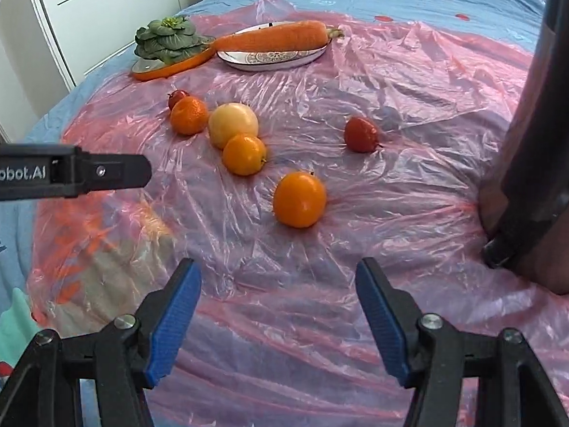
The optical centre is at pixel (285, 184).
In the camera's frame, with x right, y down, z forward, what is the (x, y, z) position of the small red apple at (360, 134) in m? 0.072, -0.044, 0.250
